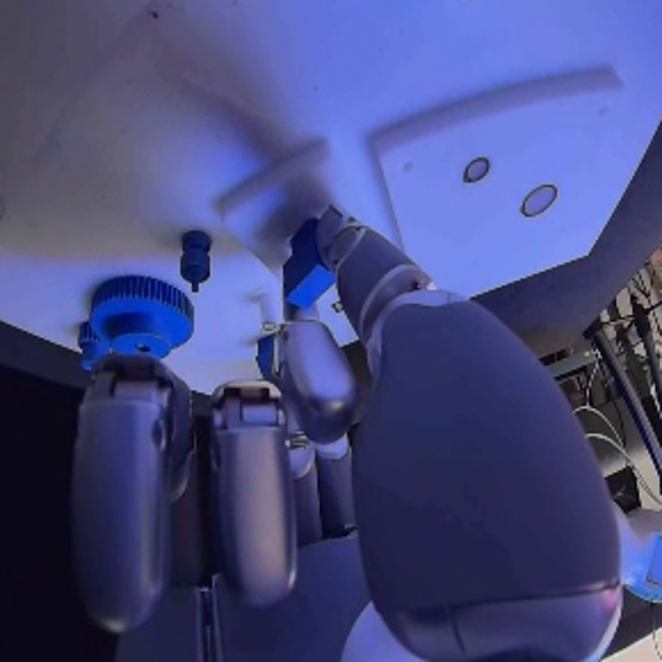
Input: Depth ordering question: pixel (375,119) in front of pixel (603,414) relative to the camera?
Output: yes
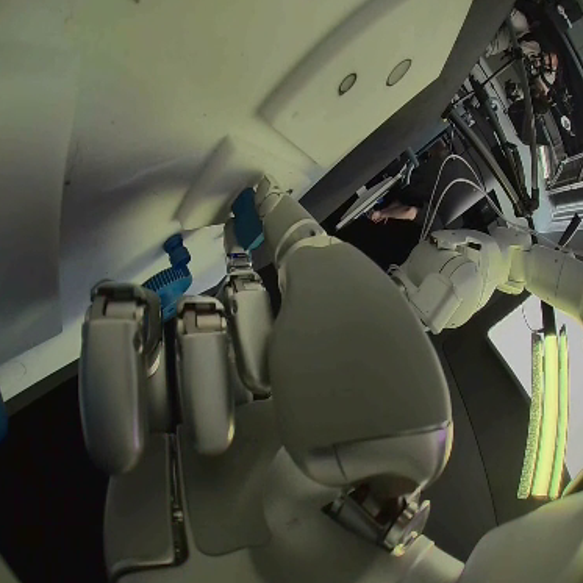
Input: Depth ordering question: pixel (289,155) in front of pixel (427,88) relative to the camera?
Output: yes
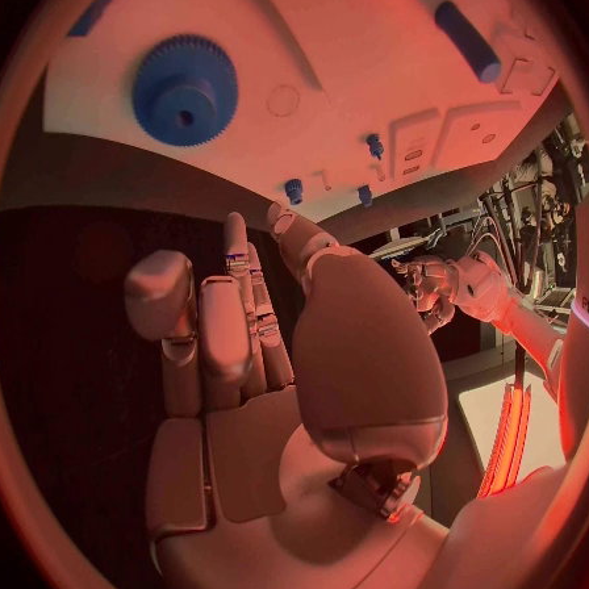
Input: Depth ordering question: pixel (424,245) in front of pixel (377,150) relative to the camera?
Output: no
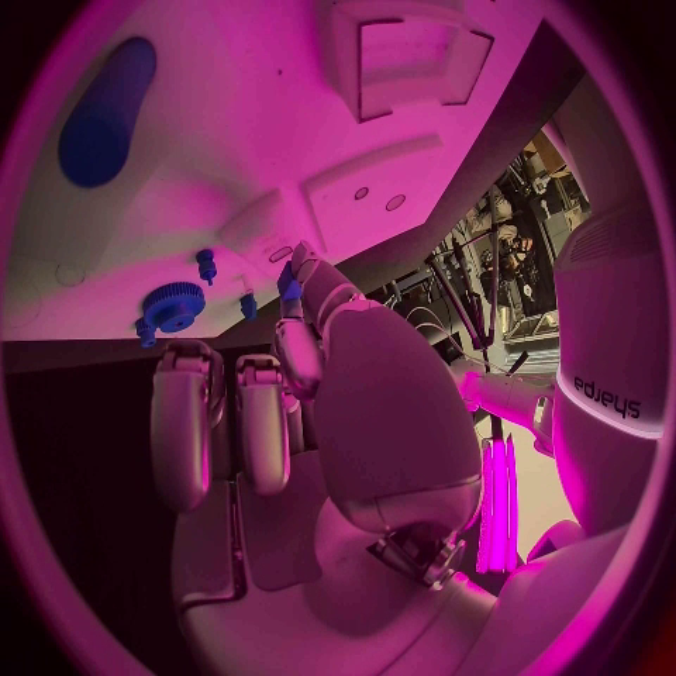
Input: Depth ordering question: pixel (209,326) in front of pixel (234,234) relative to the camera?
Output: no
